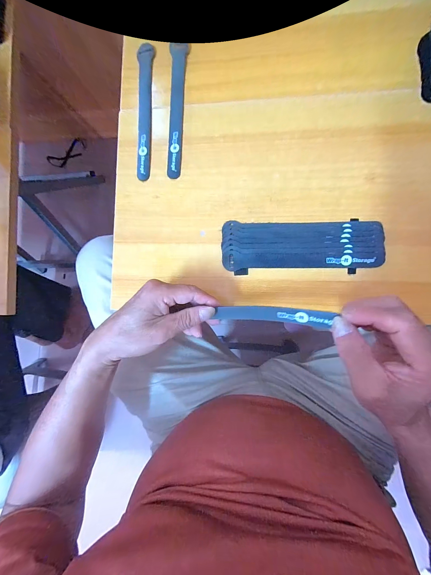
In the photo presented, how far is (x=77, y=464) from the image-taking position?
10.62 inches

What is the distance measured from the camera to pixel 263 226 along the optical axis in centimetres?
31.6

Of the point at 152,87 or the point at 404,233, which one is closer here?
the point at 404,233

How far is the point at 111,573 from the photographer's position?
0.567 ft

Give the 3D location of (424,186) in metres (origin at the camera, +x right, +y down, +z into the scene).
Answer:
(0.265, -0.128, 0.294)

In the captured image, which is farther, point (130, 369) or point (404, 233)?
point (130, 369)

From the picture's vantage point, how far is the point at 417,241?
29.1 centimetres

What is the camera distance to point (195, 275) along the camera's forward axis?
32.7cm

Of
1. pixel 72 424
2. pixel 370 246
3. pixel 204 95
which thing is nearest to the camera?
pixel 72 424

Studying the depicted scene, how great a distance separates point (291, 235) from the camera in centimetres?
31.0

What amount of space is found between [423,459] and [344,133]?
1.235ft

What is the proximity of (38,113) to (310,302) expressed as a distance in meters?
1.12

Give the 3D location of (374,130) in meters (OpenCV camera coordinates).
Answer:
(0.206, -0.204, 0.300)

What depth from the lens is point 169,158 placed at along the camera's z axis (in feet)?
1.10

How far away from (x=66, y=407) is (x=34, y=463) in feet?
0.25

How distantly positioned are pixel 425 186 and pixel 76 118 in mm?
1099

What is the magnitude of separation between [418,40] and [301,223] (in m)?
0.26

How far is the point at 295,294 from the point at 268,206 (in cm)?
12.6

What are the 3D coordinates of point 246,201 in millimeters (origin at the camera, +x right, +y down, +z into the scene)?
(43, -120, 321)

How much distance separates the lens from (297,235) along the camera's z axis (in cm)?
30.9

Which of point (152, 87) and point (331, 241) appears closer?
point (331, 241)

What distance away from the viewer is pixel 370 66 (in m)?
0.31

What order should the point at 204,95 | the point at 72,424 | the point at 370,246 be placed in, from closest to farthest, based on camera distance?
1. the point at 72,424
2. the point at 370,246
3. the point at 204,95
